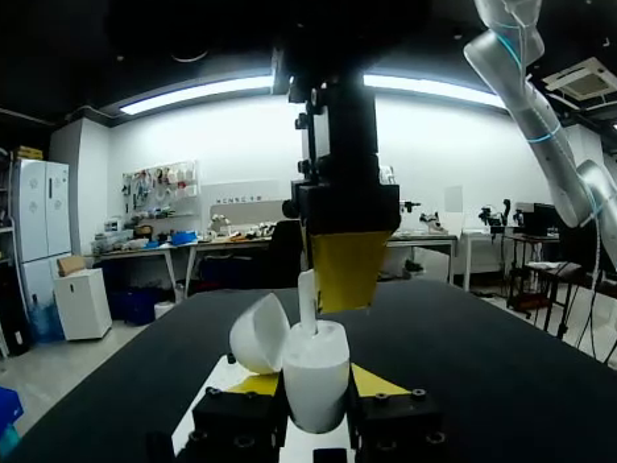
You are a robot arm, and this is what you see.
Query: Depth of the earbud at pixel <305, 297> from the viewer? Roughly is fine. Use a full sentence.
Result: The depth of the earbud at pixel <305, 297> is 11 cm.
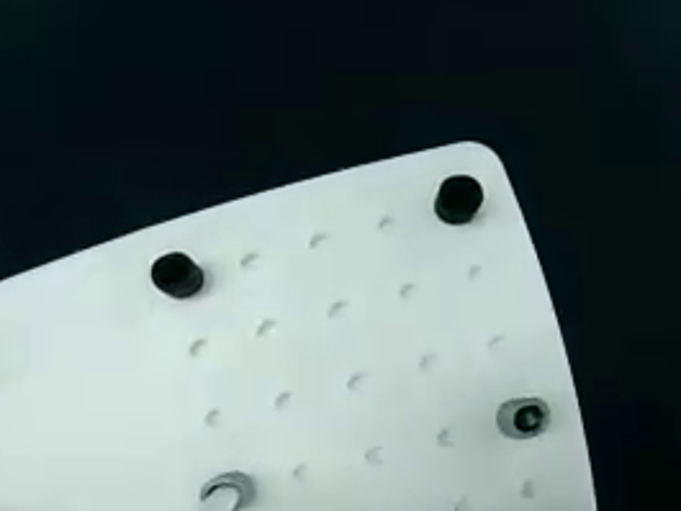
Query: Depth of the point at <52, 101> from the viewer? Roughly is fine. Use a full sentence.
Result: The depth of the point at <52, 101> is 18 cm.
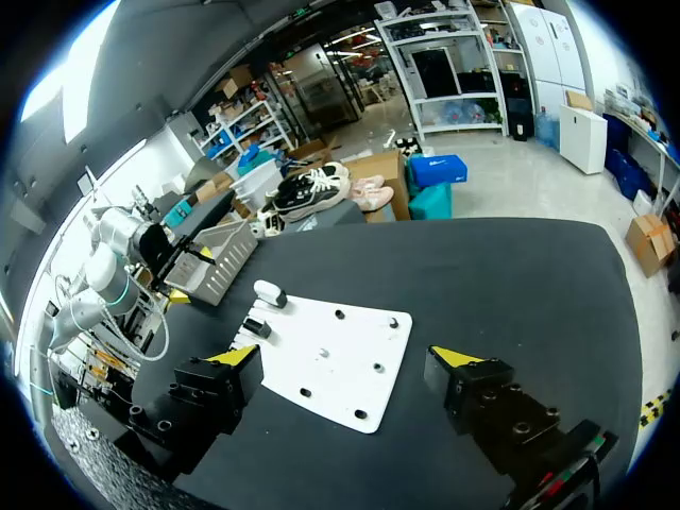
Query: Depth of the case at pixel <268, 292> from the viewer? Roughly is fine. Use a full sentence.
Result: The depth of the case at pixel <268, 292> is 35 cm.
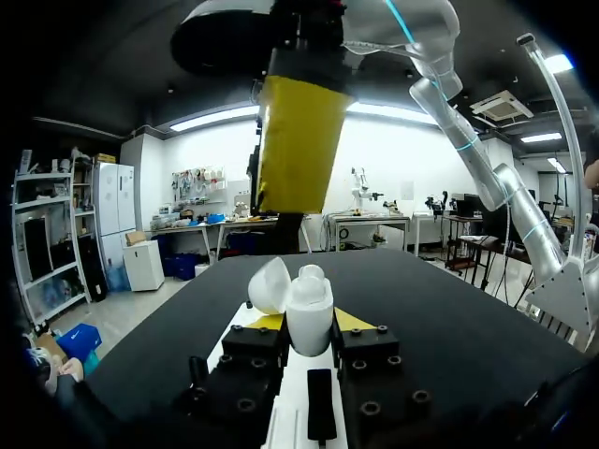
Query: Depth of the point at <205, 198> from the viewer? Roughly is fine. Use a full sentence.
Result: The depth of the point at <205, 198> is 295 cm.
